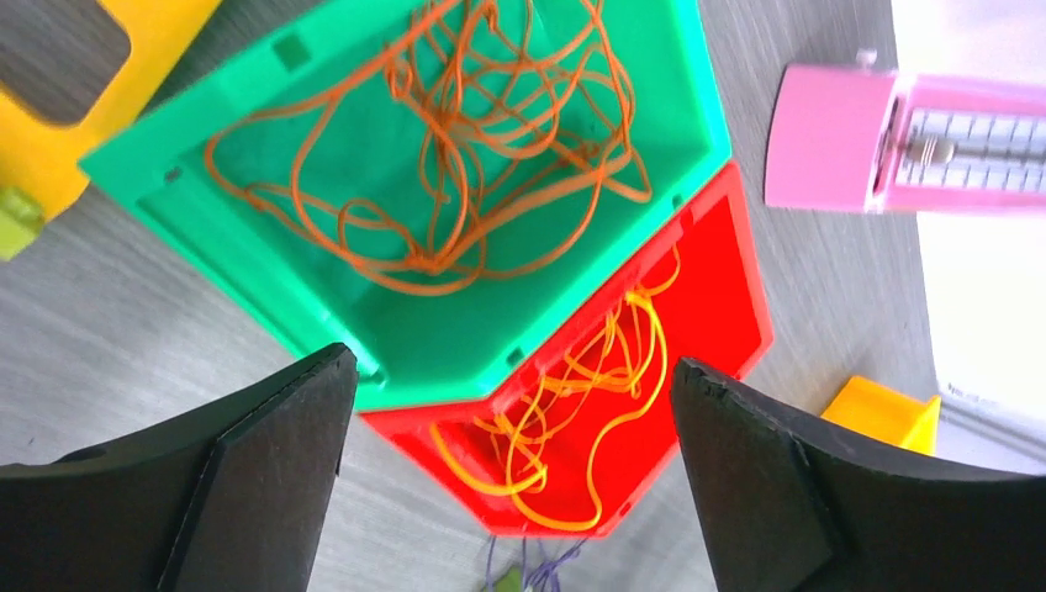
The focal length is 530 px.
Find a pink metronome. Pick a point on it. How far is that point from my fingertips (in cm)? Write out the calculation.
Where the fingertips would meet: pixel (511, 363), depth ≈ 14.9 cm
Pink metronome: pixel (891, 141), depth ≈ 31.4 cm
Forward = object depth − fingertip depth = 31.4 − 14.9 = 16.5 cm
Right of the fingertips ≈ 22.3 cm
Down from the fingertips ≈ -11.1 cm
Distance = √(forward² + right² + down²) = √(16.5² + 22.3² + (-11.1)²) = 29.9 cm
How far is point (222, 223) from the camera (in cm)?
15.1
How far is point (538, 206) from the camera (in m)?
0.228
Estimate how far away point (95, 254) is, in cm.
17.2
